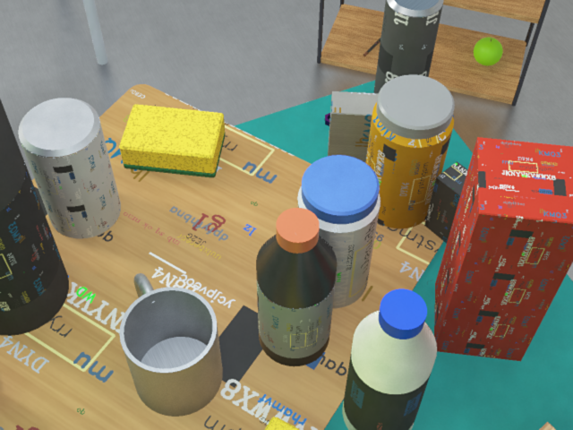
**Tell me the distance between the camera and the spot at pixel (x=17, y=8).
(a) 3706 mm
(b) 1450 mm
(c) 2318 mm
(d) 907 mm**
c

**How far into the scene is the sponge @ (x=173, y=141), counting from the camera?
(a) 777 mm
(b) 158 mm
(c) 457 mm
(d) 269 mm**
a

**Depth-wise, how much farther is the jar @ (x=409, y=146) than the bottle @ (x=389, y=365)?
(a) 123 mm
(b) 445 mm
(c) 234 mm
(d) 848 mm**
a

**At what distance from the camera does the spot at pixel (x=280, y=280) appear?
(a) 582 mm
(b) 302 mm
(c) 156 mm**
a

**Need depth of the spot at pixel (x=445, y=387) from the camera.
(a) 664 mm
(b) 311 mm**
a

**What's the camera depth reading for the spot at pixel (x=49, y=235)?
(a) 657 mm
(b) 180 mm
(c) 344 mm
(d) 94 mm**
a

**Could you estimate how far the spot at pixel (x=97, y=180) is from the camera?
(a) 427 mm
(b) 263 mm
(c) 162 mm
(d) 695 mm**
d

**please estimate depth for the spot at pixel (x=529, y=168)
(a) 981 mm
(b) 1743 mm
(c) 311 mm
(d) 552 mm**
d

